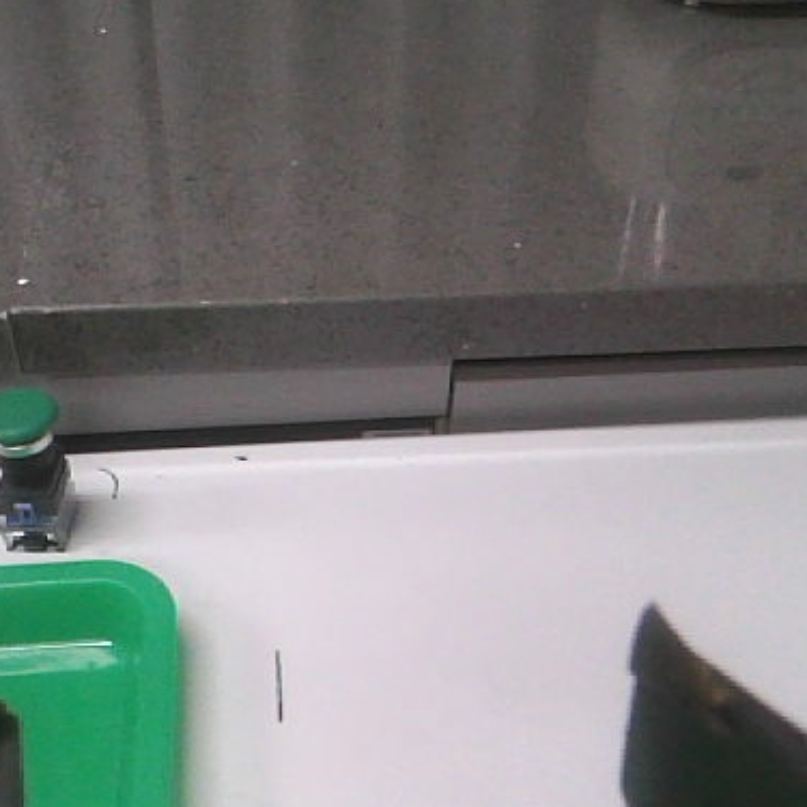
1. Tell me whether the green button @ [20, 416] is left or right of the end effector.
left
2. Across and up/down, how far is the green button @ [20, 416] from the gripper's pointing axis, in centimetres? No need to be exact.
left: 13 cm; down: 9 cm
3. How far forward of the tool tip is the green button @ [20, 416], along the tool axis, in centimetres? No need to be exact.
37 cm
